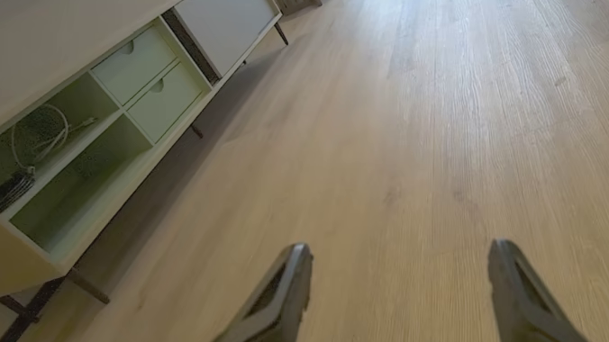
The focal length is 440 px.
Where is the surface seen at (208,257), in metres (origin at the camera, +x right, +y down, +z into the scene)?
(-0.250, 0.236, 1.270)

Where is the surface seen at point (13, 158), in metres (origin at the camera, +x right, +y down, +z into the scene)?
(-0.849, -0.034, 1.503)

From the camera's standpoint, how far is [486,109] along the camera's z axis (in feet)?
3.576

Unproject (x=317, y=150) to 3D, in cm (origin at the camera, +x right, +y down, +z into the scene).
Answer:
(4.6, -6.3, 143.0)

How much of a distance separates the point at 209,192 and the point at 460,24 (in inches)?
43.82

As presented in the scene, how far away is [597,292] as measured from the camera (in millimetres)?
562

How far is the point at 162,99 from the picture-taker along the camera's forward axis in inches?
69.23

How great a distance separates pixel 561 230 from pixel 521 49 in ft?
2.494

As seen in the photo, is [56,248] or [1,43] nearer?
[56,248]

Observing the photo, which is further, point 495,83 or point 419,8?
point 419,8

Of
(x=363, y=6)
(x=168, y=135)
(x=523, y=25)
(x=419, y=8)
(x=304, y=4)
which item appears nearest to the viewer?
(x=523, y=25)

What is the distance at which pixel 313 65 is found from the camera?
7.243 ft

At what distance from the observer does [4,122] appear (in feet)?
4.182

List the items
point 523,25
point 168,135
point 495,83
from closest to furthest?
point 495,83, point 523,25, point 168,135

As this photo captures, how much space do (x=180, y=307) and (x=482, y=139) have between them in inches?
32.79

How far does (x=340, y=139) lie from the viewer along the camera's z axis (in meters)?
1.401

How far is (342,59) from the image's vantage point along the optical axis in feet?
6.617

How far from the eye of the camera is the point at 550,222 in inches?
27.60

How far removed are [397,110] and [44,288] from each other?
4.269ft

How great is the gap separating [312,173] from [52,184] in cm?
94.9

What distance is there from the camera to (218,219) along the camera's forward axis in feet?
4.663

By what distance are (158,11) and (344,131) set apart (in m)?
0.917

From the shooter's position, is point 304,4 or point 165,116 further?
point 304,4
